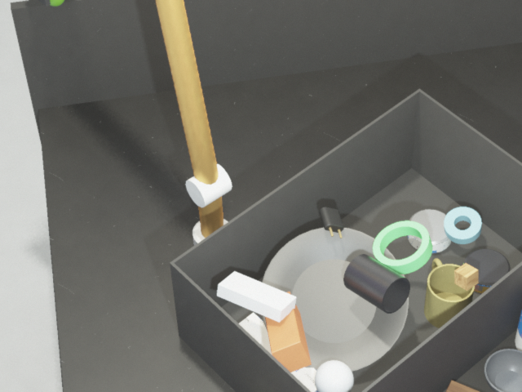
Q1. What depth does the camera see the spot at (359, 358) at?
A1. 2.27 m, roughly.

Q2. What depth does the camera see the block near (289, 340) at?
A2. 2.14 m, roughly.

Q3. What depth does the camera see the can near (488, 267) at?
A3. 2.40 m, roughly.

Q4. What depth does the camera see the ball near (333, 377) at?
A4. 2.18 m, roughly.

Q5. What depth does the camera see the spot at (519, 227) at?
A5. 2.42 m, roughly.

Q6. What depth does the camera see the spot at (363, 287) at?
A6. 2.22 m, roughly.

Q7. Judging from the image, how far is the spot at (359, 358) from the ball near (333, 377)?
A7. Best guess: 0.10 m.

Q8. I want the one farther from the camera, the spot at (148, 333) or the spot at (351, 102).
A8. It's the spot at (351, 102).

